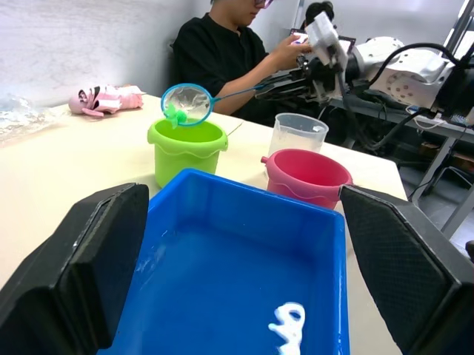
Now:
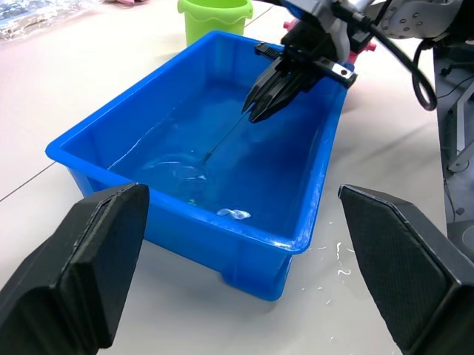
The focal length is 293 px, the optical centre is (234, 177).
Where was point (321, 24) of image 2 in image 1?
moved
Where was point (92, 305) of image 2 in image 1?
on the gripper
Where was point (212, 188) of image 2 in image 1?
out of view
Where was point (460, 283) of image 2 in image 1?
on the gripper
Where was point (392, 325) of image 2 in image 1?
on the gripper
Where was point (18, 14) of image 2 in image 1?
out of view
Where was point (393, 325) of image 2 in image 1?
on the gripper
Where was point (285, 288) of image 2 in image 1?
out of view
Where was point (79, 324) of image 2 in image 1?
on the gripper
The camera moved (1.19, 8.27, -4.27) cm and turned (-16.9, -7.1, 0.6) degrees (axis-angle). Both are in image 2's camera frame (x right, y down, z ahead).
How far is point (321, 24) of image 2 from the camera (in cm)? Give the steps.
Match in image 1: it moved, so can't triangulate
Depth by eye ≈ 24.5 cm
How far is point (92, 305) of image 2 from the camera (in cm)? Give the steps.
Match in image 1: it moves with the camera, so can't triangulate
Depth by eye ≈ 6.2 cm
